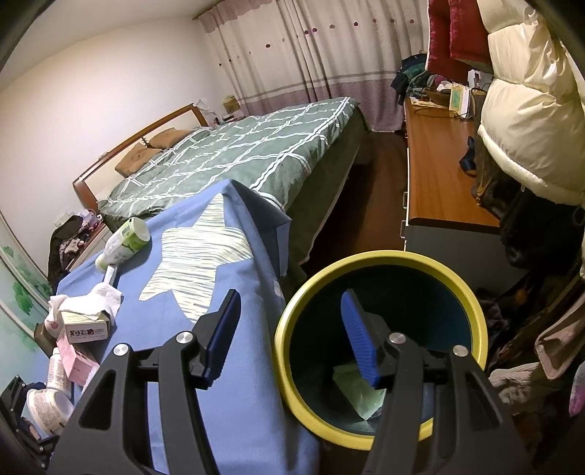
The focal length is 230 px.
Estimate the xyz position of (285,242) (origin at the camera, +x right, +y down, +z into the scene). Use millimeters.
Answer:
(-12, 8, 594)

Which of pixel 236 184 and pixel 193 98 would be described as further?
pixel 193 98

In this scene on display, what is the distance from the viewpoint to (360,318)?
0.088 meters

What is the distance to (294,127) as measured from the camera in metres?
1.329

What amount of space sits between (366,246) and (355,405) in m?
1.078

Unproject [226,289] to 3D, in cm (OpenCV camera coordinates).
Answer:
(-7.3, 5.8, 24.5)

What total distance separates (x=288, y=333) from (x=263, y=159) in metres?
0.888

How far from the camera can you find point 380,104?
7.125 feet

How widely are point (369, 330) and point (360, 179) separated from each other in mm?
1948

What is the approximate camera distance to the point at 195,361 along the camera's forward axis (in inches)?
2.70

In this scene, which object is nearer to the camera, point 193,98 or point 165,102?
point 165,102

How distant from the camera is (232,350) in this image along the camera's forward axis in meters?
0.186

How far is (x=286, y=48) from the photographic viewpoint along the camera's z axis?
2.104 meters

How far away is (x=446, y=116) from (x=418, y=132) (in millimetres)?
412

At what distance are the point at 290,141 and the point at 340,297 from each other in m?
0.985

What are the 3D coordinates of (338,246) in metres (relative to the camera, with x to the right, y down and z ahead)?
(0.293, 0.044, 1.362)

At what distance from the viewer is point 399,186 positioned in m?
1.630

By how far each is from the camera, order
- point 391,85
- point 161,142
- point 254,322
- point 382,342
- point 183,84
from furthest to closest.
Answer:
point 183,84
point 161,142
point 391,85
point 254,322
point 382,342

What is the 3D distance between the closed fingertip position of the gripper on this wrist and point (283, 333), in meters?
0.124

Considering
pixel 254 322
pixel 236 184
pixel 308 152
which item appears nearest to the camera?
pixel 254 322

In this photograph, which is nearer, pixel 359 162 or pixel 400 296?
pixel 400 296

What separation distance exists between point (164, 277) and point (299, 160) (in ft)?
2.463

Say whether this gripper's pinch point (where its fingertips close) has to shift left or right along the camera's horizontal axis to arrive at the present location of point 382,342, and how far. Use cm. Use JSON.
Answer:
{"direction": "right", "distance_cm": 3.3}

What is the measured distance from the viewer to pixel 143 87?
1851 mm

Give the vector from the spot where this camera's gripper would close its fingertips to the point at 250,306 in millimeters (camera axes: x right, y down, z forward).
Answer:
(-43, 35, 99)

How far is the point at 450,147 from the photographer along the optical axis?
0.675 meters

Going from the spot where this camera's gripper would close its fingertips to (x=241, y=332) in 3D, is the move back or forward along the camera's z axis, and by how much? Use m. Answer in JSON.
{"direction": "forward", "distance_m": 0.072}
